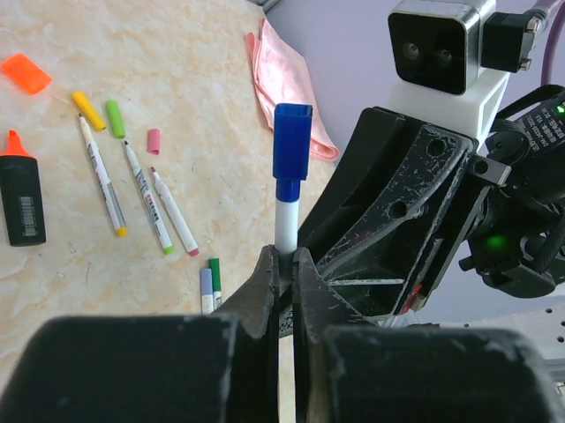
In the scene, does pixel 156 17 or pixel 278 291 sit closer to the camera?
pixel 278 291

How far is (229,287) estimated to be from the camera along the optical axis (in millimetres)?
429

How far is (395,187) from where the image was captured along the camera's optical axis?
0.159 meters

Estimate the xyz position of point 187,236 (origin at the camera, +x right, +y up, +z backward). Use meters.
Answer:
(-0.114, -0.028, -0.395)

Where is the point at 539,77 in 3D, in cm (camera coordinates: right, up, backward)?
(45.5, 24.3, -61.3)

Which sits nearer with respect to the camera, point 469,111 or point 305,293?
point 305,293

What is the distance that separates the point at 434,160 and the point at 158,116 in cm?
37.5

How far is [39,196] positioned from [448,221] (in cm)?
31.0

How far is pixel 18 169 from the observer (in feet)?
0.906

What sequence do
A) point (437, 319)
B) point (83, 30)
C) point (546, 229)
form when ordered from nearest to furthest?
point (546, 229), point (83, 30), point (437, 319)

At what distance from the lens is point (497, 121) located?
0.221 meters

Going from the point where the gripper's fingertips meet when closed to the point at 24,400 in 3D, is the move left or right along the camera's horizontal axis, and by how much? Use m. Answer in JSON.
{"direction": "left", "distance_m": 0.024}

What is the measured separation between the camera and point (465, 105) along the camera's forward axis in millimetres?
163

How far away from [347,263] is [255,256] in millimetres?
332

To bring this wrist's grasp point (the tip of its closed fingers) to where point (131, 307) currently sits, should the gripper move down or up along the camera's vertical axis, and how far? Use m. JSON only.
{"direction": "down", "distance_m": 0.072}

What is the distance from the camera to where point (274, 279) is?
0.105 meters

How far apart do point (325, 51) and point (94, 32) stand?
0.546 metres

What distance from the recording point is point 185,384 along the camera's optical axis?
0.031 m

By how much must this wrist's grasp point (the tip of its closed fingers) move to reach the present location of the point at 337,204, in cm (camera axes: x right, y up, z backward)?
(2.4, 2.3, -1.9)

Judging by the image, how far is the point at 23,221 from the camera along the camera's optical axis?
26.9cm

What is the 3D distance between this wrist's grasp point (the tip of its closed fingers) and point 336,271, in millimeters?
27

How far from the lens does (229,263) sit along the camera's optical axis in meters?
0.443

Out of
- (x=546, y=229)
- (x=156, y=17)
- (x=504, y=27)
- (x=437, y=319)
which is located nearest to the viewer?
(x=504, y=27)

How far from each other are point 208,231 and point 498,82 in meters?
0.348

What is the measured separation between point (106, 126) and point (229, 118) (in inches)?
8.35

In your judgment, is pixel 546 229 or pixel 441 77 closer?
pixel 441 77

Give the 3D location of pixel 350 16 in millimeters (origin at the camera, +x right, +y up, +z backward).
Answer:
(143, 439, -765)
